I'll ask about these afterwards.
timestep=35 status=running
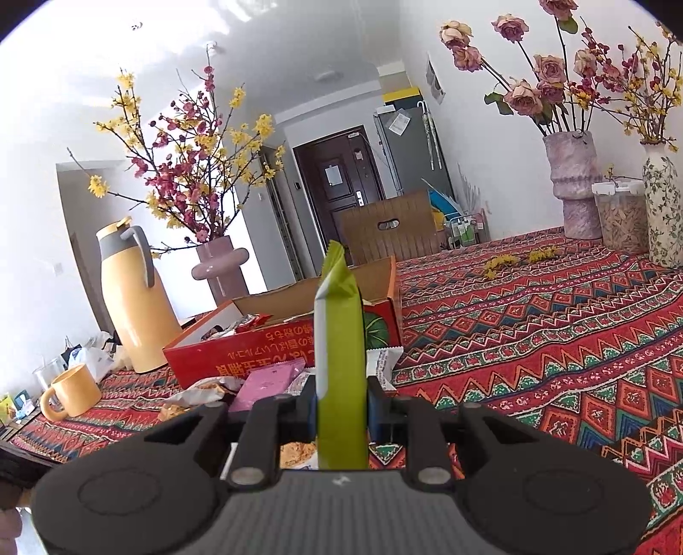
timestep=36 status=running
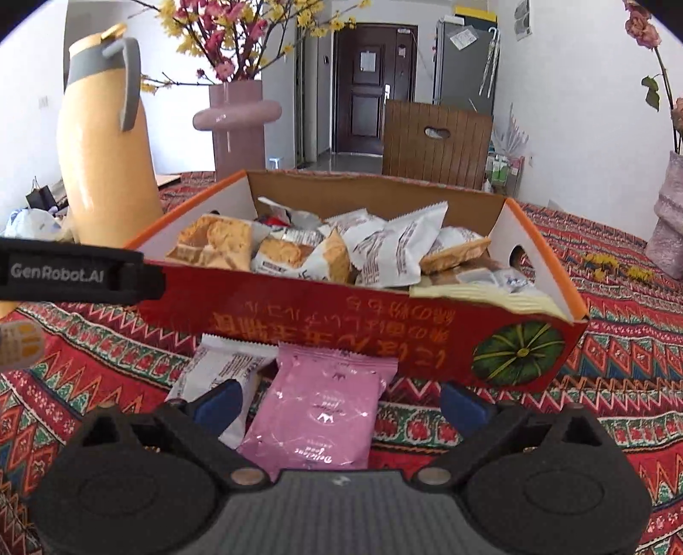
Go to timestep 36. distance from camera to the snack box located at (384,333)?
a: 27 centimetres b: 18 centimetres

b

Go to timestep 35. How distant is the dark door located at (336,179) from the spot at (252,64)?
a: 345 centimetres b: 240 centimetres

b

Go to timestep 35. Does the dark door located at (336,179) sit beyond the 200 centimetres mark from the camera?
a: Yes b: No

a

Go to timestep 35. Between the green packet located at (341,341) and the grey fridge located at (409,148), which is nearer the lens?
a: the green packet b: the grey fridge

a

